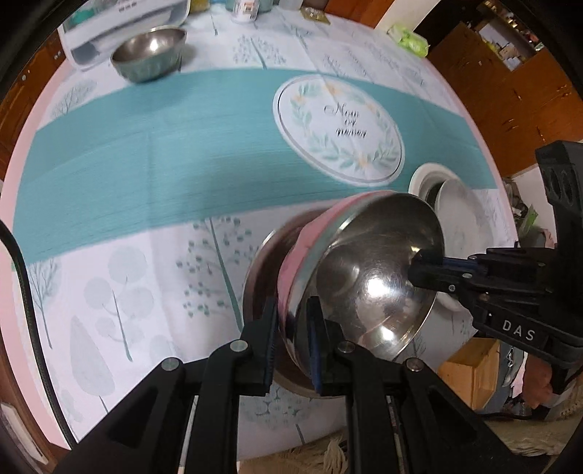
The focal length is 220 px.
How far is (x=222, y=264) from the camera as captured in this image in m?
0.192

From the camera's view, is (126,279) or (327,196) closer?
(126,279)

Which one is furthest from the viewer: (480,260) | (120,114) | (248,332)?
(120,114)

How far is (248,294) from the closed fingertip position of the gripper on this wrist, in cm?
3.1

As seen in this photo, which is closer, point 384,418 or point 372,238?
point 384,418

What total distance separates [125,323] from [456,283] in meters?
0.263

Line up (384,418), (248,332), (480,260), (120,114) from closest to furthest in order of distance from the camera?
(384,418) → (248,332) → (480,260) → (120,114)

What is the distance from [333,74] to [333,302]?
0.358 metres

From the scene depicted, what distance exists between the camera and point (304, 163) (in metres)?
0.235

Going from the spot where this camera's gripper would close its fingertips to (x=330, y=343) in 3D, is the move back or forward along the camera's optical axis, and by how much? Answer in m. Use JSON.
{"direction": "back", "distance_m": 0.049}

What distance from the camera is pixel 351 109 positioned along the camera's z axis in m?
0.278

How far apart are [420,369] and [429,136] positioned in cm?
42.7

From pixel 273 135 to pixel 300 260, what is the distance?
0.186 meters

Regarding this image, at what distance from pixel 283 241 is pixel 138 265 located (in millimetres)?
135

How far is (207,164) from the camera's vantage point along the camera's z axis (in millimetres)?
205

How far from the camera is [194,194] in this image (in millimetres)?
197

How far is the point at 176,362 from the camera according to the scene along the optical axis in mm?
67

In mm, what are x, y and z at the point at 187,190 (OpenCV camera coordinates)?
(-99, -55, 195)

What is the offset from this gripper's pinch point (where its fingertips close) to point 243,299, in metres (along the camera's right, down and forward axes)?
(-0.030, 0.000, 0.015)

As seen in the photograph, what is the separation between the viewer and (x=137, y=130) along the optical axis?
7.45 inches

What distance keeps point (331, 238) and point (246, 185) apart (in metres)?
0.137

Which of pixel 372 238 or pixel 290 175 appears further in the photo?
pixel 290 175

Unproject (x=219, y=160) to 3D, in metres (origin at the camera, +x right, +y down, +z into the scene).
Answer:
(-0.072, -0.089, 0.209)

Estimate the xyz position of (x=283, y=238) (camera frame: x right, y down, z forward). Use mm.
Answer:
(-5, -6, 158)

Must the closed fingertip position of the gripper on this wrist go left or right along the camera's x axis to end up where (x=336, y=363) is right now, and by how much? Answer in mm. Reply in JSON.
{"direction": "right", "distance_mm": 17}

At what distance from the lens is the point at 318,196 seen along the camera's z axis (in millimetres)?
231

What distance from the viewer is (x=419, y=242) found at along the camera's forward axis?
147mm
